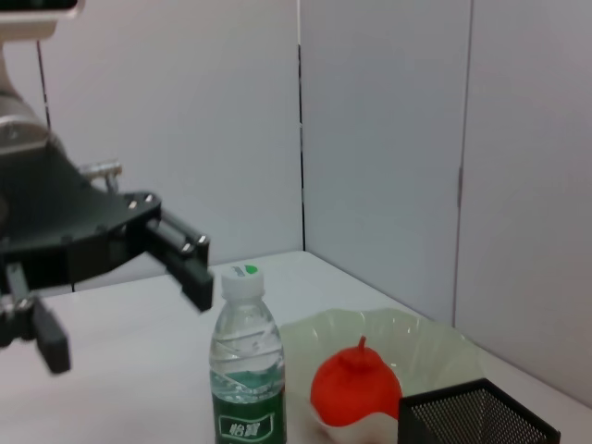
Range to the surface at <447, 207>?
0.681 m
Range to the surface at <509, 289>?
0.614 m
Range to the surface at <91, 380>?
0.622 m
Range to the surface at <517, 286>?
0.604 m
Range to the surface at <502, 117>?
0.585 m
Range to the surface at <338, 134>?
0.879 m
